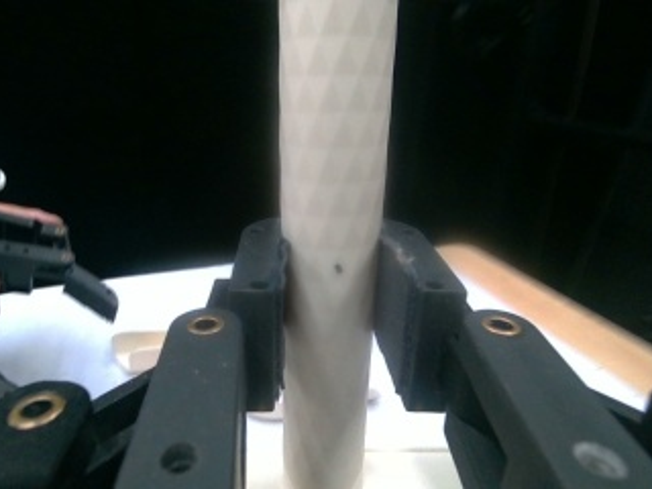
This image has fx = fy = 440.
Input: Give me the depth of the spot at pixel (109, 90). (in centimeters) Answer in JSON.
Output: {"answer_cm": 83.2}
Input: Am I right that the spot at pixel (125, 206) is closer to the camera than the spot at pixel (349, 43), or not? Answer in JSON.
Output: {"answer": false}
Input: How far away does the spot at pixel (481, 235) sit from the point where this was shot in centimeters? Answer in JSON.
Output: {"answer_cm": 146.2}
Input: Which one is deeper in the image, the spot at pixel (274, 304) or the spot at pixel (547, 200)? Answer in JSON.
Output: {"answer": "spot at pixel (547, 200)"}
Input: Estimate how far the spot at pixel (125, 418) lies from the spot at pixel (349, 43) in the physical scene. (in centimeters) Answer in JSON.
Output: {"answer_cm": 7.4}
Input: Please determine how far apart the spot at pixel (109, 90) and the spot at pixel (481, 235) are. (in centimeters) Answer in JSON.
Output: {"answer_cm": 114.8}
Input: Estimate how far from the lens the spot at pixel (125, 418) is. (in centimeters) Answer in JSON.
Output: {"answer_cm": 6.6}
